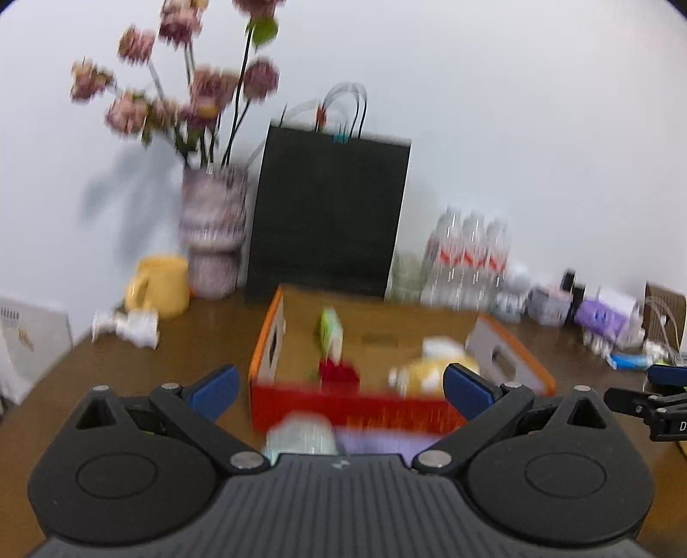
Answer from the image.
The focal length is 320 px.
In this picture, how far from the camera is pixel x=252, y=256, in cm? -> Approx. 55.1 centimeters.
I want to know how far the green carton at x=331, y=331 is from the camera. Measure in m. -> Approx. 0.421 meters.
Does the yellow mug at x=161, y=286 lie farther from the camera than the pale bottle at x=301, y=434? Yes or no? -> Yes.
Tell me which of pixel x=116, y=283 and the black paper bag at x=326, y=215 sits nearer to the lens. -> The black paper bag at x=326, y=215.
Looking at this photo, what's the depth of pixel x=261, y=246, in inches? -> Approx. 21.6 inches.
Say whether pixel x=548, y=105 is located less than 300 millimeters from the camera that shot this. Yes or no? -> No.
